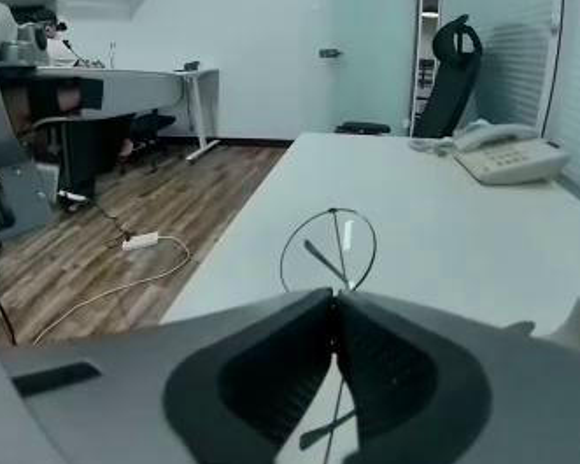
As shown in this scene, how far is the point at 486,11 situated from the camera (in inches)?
22.52

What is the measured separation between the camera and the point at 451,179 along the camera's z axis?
1.432 feet

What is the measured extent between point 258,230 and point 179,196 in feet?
6.49

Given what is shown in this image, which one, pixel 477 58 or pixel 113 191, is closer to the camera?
pixel 477 58

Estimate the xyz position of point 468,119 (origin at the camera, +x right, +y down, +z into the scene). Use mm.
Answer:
(764, -458, 898)

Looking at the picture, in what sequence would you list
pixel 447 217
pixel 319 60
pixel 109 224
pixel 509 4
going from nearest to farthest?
pixel 447 217 < pixel 509 4 < pixel 109 224 < pixel 319 60

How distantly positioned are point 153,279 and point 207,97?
2233 mm

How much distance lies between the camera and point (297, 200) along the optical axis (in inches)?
16.84

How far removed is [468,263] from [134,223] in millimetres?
2078

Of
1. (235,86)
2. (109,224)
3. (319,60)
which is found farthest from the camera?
(235,86)

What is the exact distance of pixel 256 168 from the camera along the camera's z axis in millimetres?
2472

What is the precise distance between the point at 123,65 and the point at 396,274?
12.243ft

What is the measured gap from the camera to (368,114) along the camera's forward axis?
94.23 inches

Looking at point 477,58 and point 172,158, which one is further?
point 172,158

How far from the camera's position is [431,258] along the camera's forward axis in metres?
0.29

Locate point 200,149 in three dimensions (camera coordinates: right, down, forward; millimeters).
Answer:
(-990, -851, 2779)

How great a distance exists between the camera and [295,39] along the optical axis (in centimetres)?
214.8

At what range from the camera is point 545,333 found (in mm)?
181

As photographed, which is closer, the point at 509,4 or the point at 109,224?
the point at 509,4

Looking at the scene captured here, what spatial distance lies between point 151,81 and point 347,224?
286 mm

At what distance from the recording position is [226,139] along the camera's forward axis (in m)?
3.01

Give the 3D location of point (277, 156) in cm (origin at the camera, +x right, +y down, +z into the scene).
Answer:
(-14.2, -76.6, 267.8)

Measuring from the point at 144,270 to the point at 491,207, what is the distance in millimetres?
1626
